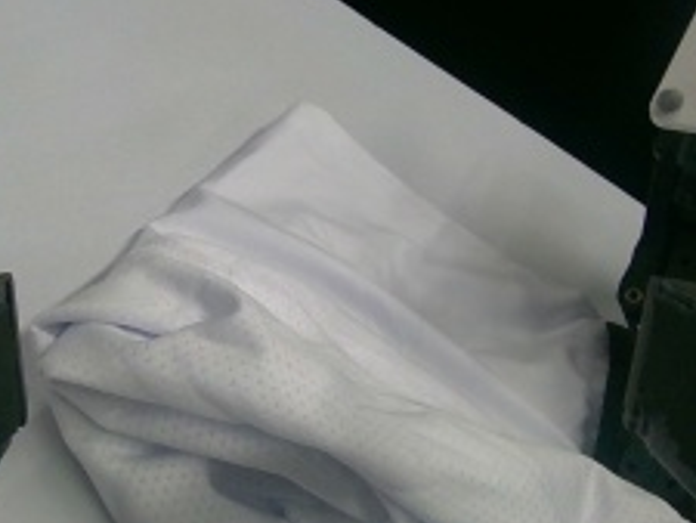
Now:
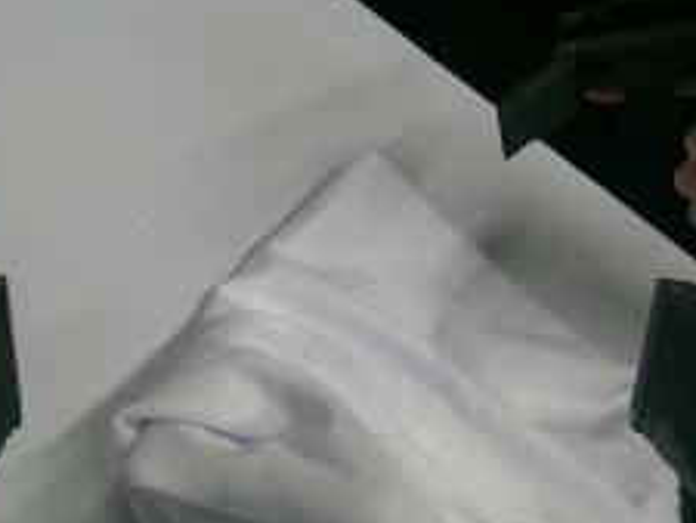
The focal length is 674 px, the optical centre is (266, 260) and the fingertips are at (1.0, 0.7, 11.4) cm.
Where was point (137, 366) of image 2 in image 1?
[65, 296]
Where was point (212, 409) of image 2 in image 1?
[125, 308]
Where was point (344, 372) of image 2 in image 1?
[269, 288]
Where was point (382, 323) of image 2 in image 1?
[315, 255]
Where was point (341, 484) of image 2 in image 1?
[255, 368]
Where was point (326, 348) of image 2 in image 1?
[251, 268]
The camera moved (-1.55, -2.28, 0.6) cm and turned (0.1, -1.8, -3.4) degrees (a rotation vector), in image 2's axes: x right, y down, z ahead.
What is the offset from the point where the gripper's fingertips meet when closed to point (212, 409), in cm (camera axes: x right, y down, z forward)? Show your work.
In image 1: (125, 308)
Lens distortion: small
Corrected for the turn = (125, 308) rotated by (-0.1, 1.8, 3.4) degrees = (144, 301)
Shift in y = 301 - 409 = -108 px
Pixels from centre = 301 - 260 = 41 px
Depth = (focal length * move down - pixels from centre * move ahead) / shift = (674 * (-2.28) - 41 * 0.6) / (-108) = (-1536.72 - 24.6) / (-108) = -1561.32 / (-108) = 14.5 cm
Right of the camera = (x - centre x) * depth / focal length = (212 - 266) * 14.5 / 674 = -1.2 cm
Down from the camera = (y - centre y) * depth / focal length = (409 - 260) * 14.5 / 674 = 3.2 cm
From the fingertips = (right, down, depth) - fingertips = (-1.2, 3.2, 14.5) - (1.0, 0.7, 11.4) = (-2.2, 2.5, 3.1) cm
Between the fingers? no
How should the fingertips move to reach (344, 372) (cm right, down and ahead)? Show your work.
In image 1: (269, 288)
Lens distortion: small
Corrected for the turn = (269, 288) rotated by (-0.1, 1.8, 3.4) degrees = (288, 290)
Shift in y = 290 - 372 = -82 px
Pixels from centre = 290 - 260 = 30 px
Depth = (focal length * move down - pixels from centre * move ahead) / shift = (674 * (-2.28) - 30 * 0.6) / (-82) = (-1536.72 - 18) / (-82) = -1554.72 / (-82) = 19.0 cm
Right of the camera = (x - centre x) * depth / focal length = (344 - 266) * 19.0 / 674 = 2.2 cm
Down from the camera = (y - centre y) * depth / focal length = (372 - 260) * 19.0 / 674 = 3.2 cm
From the fingertips = (right, down, depth) - fingertips = (2.2, 3.2, 19.0) - (1.0, 0.7, 11.4) = (1.2, 2.5, 7.6) cm
Between the fingers? no
